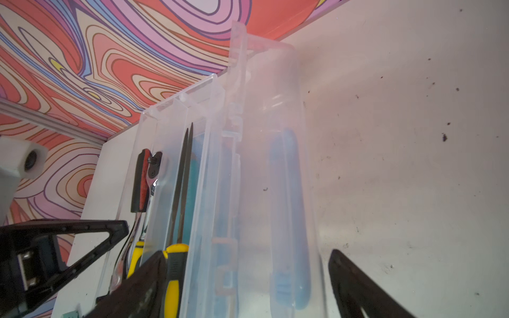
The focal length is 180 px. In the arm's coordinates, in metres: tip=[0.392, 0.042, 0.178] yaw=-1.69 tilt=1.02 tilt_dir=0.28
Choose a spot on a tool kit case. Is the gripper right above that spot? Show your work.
Tool kit case: pixel (255, 272)
Going straight down, the gripper lands at: (313, 251)
Offset right in the image ~ -0.083 m
Offset up in the image ~ -0.025 m
Image right, in the arm's axes = (cos(yaw), sin(yaw)) = (cos(-1.69), sin(-1.69)) = (-0.119, -0.993)
Image up, in the arm's axes = (-sin(yaw), cos(yaw)) = (0.993, -0.119)
Move = offset right * image right + offset up * image up = -0.083 * (-0.119, -0.993) + (-0.025) * (0.993, -0.119) = (-0.015, 0.085) m
Target = tip + move = (0.392, 0.042) + (-0.015, 0.085) = (0.377, 0.127) m
Length of the move = sqrt((-0.015)**2 + 0.085**2) = 0.086 m
Lined up (within 0.02 m)? 0.086 >= 0.02, so no
